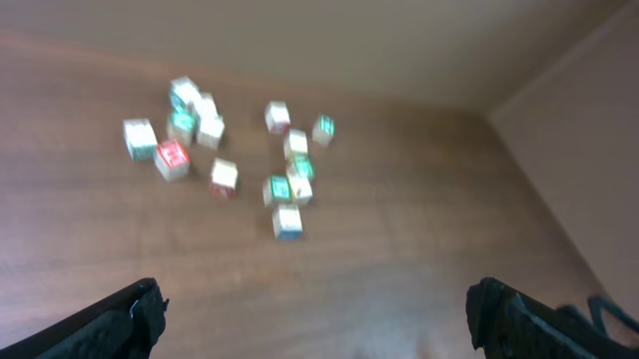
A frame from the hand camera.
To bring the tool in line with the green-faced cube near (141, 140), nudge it left.
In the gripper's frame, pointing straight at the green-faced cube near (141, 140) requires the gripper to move down.
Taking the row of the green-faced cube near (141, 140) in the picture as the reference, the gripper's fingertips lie below it.
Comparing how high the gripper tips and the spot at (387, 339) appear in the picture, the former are higher.
